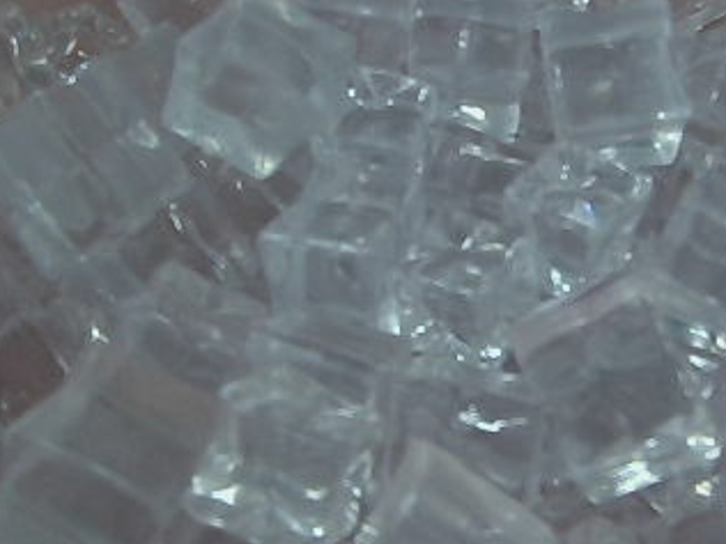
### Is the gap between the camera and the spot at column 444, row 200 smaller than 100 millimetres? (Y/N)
N

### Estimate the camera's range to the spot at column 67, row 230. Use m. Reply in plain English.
The distance from the camera to the spot at column 67, row 230 is 0.164 metres.

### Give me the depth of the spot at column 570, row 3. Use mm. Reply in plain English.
Seen from the camera, the spot at column 570, row 3 lies at a depth of 208 millimetres.

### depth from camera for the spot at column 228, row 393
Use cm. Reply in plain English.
Relative to the camera, the spot at column 228, row 393 sits at a depth of 14.2 centimetres.

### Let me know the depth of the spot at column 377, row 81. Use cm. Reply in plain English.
The depth of the spot at column 377, row 81 is 18.6 centimetres.

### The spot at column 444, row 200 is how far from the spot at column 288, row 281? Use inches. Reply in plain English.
Measured point to point, the spot at column 288, row 281 and the spot at column 444, row 200 are 1.2 inches apart.

